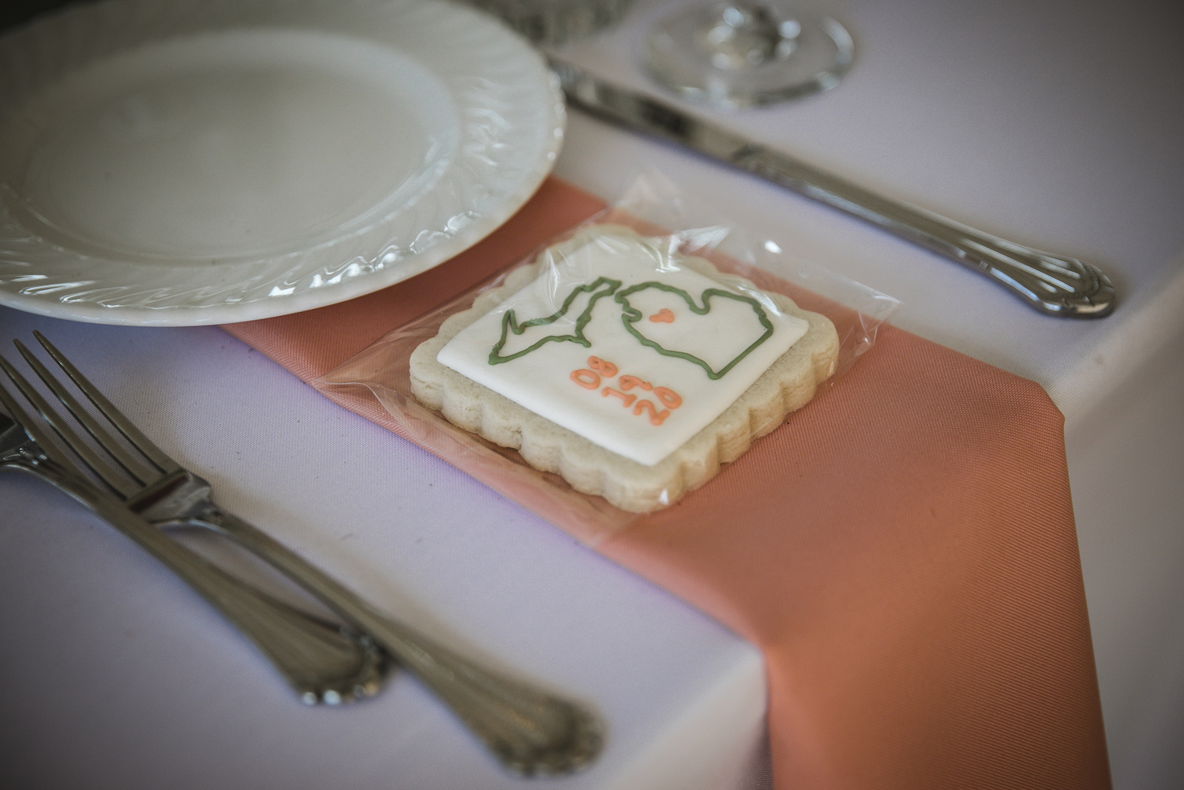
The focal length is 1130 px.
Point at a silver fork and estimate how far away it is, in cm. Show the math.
Pixel: (447, 673)
Opposite edges: (16, 341), (584, 763)
Size in the image = sqrt((584 - 16)^2 + (763 - 341)^2) = 708 px
Actual size: about 13.2 cm
Depth = focal length * actual size / size in the image = 1130 * 13.2 / 708 = 21.1 cm
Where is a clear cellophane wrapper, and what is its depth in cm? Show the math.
Pixel: (679, 246)
Opposite edges: (390, 425), (892, 298)
Size in the image = sqrt((892 - 390)^2 + (425 - 298)^2) = 518 px
Actual size: about 12.6 cm
Depth = focal length * actual size / size in the image = 1130 * 12.6 / 518 = 27.5 cm
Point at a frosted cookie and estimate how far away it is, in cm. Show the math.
Pixel: (624, 367)
Opposite edges: (411, 367), (833, 364)
Size in the image = sqrt((833 - 411)^2 + (367 - 364)^2) = 422 px
Actual size: about 9.3 cm
Depth = focal length * actual size / size in the image = 1130 * 9.3 / 422 = 24.9 cm
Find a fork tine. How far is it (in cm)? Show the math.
Pixel: (85, 417)
Opposite edges: (12, 341), (146, 482)
Size in the image = sqrt((146 - 12)^2 + (482 - 341)^2) = 195 px
Actual size: about 4.3 cm
Depth = focal length * actual size / size in the image = 1130 * 4.3 / 195 = 24.9 cm
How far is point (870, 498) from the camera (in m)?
0.23
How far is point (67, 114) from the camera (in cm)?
33.1
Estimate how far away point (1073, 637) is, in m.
0.24
